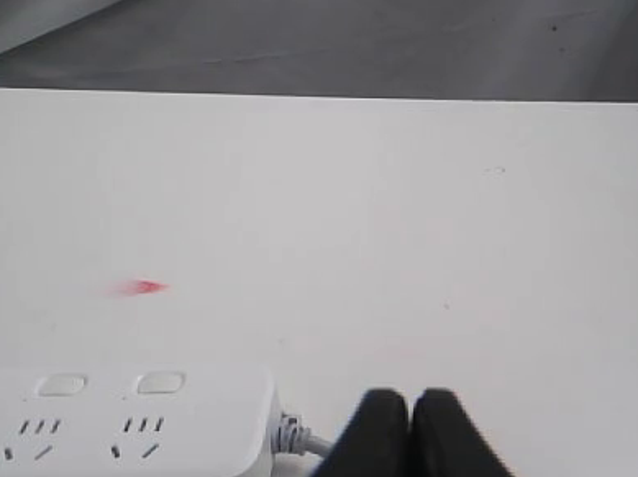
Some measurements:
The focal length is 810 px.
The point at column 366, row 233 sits 51 centimetres from the camera.
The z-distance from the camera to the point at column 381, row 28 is 118 centimetres.
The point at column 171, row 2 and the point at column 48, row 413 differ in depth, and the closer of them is the point at column 48, row 413.
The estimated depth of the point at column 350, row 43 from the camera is 121 centimetres.
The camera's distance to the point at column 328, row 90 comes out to 125 centimetres.
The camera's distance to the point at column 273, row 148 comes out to 62 centimetres.
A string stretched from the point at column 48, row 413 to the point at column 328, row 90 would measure 96 centimetres.
